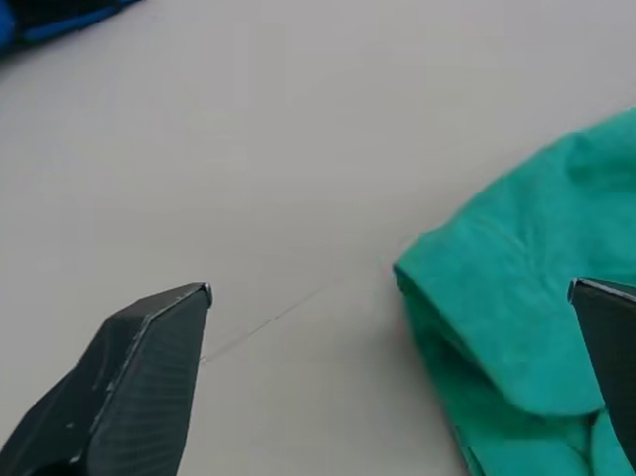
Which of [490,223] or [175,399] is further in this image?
[490,223]

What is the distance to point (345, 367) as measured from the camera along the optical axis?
7.14 inches

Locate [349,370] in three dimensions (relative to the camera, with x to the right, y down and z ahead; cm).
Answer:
(1.1, 4.6, 18.1)

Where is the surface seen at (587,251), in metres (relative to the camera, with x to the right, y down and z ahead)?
(0.099, 0.005, 0.187)

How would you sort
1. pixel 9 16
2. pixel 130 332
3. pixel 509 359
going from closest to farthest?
pixel 130 332
pixel 509 359
pixel 9 16

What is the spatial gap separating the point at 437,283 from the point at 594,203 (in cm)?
7.7

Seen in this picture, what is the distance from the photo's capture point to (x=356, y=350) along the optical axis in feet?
0.609

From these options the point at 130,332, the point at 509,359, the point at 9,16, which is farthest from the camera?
the point at 9,16

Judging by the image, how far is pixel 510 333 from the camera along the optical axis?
0.163 metres

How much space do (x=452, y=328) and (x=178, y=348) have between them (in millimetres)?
106

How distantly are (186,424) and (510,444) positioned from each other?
112 mm

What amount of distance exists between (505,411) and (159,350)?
126 mm

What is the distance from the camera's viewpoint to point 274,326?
19.8cm

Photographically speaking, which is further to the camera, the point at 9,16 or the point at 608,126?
the point at 9,16

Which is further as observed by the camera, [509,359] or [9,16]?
[9,16]

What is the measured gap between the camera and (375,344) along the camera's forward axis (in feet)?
0.610

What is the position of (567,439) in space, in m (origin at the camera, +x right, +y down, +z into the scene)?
(0.075, 0.061, 0.153)

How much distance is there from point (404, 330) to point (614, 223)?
0.090m

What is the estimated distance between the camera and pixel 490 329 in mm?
164

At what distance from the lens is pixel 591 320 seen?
0.303ft

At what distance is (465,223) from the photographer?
181 mm

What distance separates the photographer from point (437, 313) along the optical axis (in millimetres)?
169
